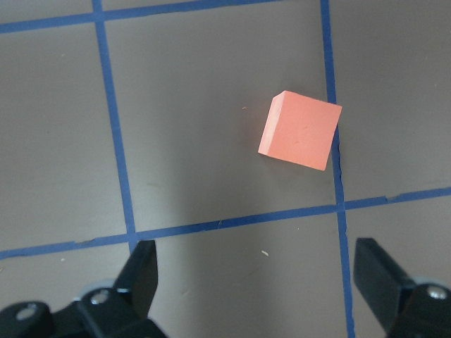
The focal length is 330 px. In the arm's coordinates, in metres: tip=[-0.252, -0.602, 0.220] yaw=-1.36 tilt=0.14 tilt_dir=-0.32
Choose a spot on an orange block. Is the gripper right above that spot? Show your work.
Orange block: at (301, 122)
Where the gripper would land: (232, 186)
Gap right in the image: about 0.063 m
Gap up in the image: about 0.067 m
Image right, in the arm's axes = (cos(yaw), sin(yaw)) = (cos(-1.36), sin(-1.36)) = (0.209, -0.978)
Image up, in the arm's axes = (-sin(yaw), cos(yaw)) = (0.978, 0.209)
Move = gap right * image right + gap up * image up = 0.063 * (0.209, -0.978) + 0.067 * (0.978, 0.209) = (0.079, -0.048) m
New position = tip + move = (-0.252, -0.602) + (0.079, -0.048) = (-0.173, -0.650) m
Length of the move = sqrt(0.079^2 + (-0.048)^2) = 0.092 m
Lined up (within 0.02 m)? 0.092 >= 0.02, so no
